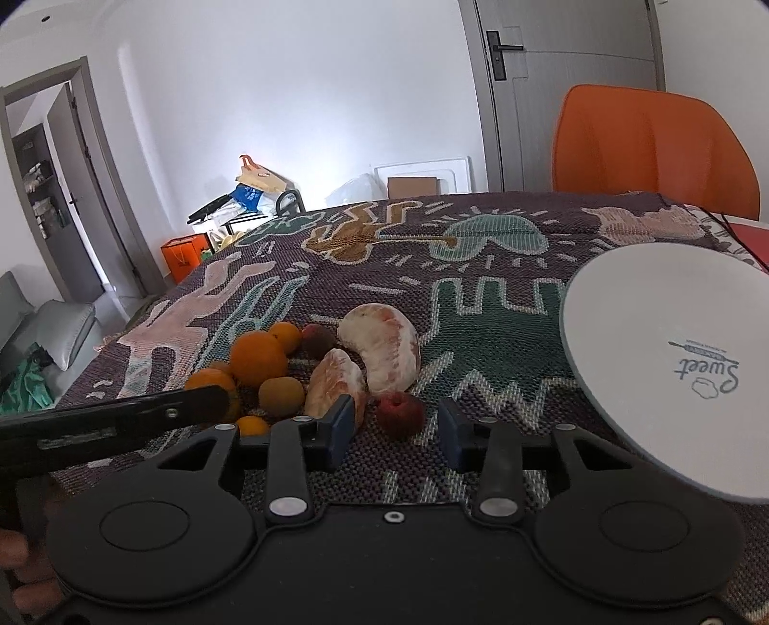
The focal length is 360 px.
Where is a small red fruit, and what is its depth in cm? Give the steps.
Location: (399, 414)
Opposite edges: (376, 417), (425, 415)
Size in pixels = √((425 - 376)² + (417 - 415)²) = 49 px
Actual size ≈ 2.5 cm
Distance = focal length · actual size / size in pixels = 360 · 2.5 / 49 = 18.4 cm
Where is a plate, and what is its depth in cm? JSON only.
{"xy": [639, 337], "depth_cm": 18.5}
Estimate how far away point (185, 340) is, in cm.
29.5
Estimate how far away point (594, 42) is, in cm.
99.8
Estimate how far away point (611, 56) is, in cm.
101.1
